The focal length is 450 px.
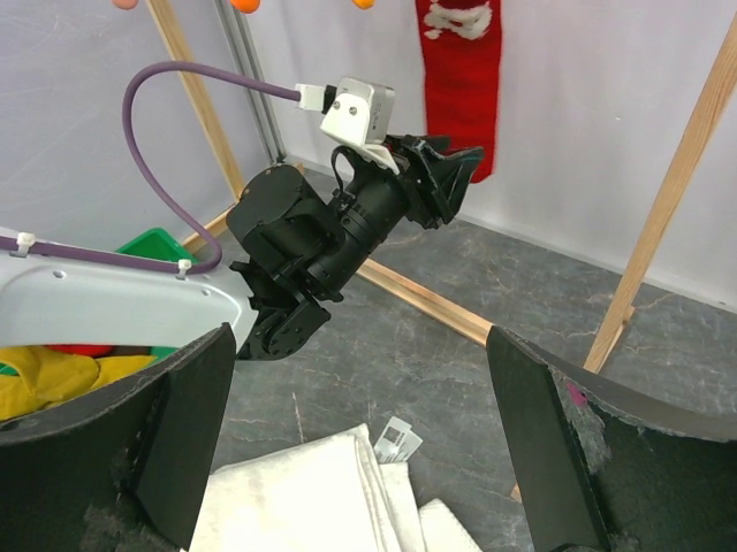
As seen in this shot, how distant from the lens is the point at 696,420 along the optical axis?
0.075m

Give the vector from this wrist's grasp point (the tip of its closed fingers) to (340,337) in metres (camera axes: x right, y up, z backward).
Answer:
(-0.032, -0.059, -0.443)

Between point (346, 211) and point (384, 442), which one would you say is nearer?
point (346, 211)

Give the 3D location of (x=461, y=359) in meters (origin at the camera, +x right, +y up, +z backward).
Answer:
(0.115, -0.100, -0.547)

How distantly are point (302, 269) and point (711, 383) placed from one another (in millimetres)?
465

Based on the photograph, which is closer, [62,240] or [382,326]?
[382,326]

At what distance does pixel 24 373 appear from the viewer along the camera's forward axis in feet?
1.737

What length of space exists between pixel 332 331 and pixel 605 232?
0.393 meters

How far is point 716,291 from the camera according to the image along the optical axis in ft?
1.844

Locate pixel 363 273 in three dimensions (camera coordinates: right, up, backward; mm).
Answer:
(-4, 5, -643)

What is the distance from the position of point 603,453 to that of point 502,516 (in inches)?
16.23

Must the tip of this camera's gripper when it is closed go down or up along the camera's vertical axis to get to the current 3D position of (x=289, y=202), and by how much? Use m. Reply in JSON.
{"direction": "up", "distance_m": 0.072}

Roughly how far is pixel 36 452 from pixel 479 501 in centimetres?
45.5

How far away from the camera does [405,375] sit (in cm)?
54.2

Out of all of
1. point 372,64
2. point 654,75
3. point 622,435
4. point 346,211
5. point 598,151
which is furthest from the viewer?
point 372,64

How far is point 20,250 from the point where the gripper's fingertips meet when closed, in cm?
22.4

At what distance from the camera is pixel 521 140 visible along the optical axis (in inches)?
23.39

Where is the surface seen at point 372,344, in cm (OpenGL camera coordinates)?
(0.8, -8.7, -57.8)

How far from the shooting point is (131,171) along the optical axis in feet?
2.358

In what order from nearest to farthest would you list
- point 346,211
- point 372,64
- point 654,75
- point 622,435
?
point 622,435 < point 346,211 < point 654,75 < point 372,64

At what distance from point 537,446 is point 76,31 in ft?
2.432

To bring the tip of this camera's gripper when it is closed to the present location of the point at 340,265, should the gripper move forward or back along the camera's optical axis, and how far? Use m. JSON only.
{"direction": "forward", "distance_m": 0.222}

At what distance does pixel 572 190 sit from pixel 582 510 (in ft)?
1.913

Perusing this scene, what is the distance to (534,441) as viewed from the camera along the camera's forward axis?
0.360 feet

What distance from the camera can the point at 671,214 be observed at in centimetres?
28.4

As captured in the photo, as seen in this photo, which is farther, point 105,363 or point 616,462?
point 105,363

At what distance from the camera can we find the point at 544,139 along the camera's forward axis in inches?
22.61
